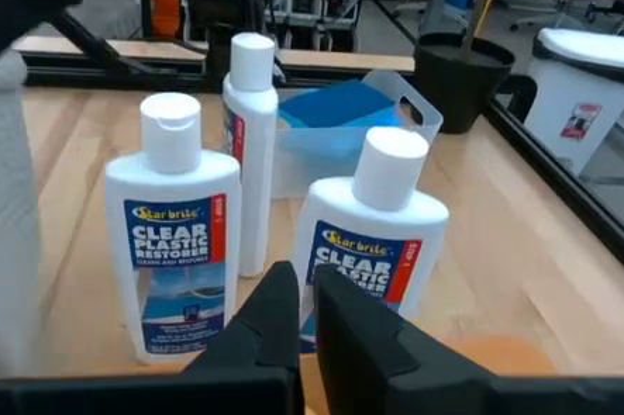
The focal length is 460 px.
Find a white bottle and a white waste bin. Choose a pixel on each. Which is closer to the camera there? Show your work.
White bottle: pixel (173, 184), depth ≈ 21.0 cm
White waste bin: pixel (590, 68), depth ≈ 174.0 cm
Comparison: 21.0 < 174.0
Closer: white bottle
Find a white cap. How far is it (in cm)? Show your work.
Pixel: (171, 109)
Opposite edges: (170, 93), (170, 172)
Apparent size = 172 − 93 = 79 px
Physical size ≈ 3.5 cm
Distance = focal length × physical size / apparent size = 460 × 3.5 / 79 = 20.4 cm
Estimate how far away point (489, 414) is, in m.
0.037
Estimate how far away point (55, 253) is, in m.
0.366
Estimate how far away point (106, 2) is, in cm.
303.9
